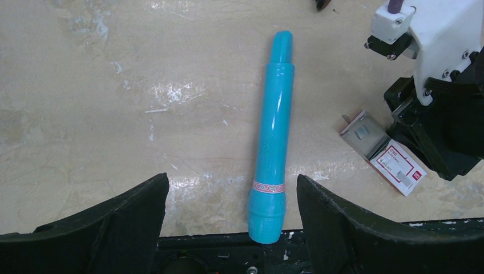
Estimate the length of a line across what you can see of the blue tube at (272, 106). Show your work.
Actual size ≈ 23.1 cm
Edge pixels: (264, 243), (277, 32)
Size in pixels = √((277 - 264)² + (243 - 32)²) = 211 px
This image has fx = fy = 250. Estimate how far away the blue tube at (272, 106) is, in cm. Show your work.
Depth = focal length × actual size / size in pixels = 250 × 23.1 / 211 = 27.4 cm
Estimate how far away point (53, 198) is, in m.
0.298
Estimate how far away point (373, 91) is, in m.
0.295
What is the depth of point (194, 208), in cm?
30.8
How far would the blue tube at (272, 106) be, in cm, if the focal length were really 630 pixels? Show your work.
Depth = focal length × actual size / size in pixels = 630 × 23.1 / 211 = 69.0 cm
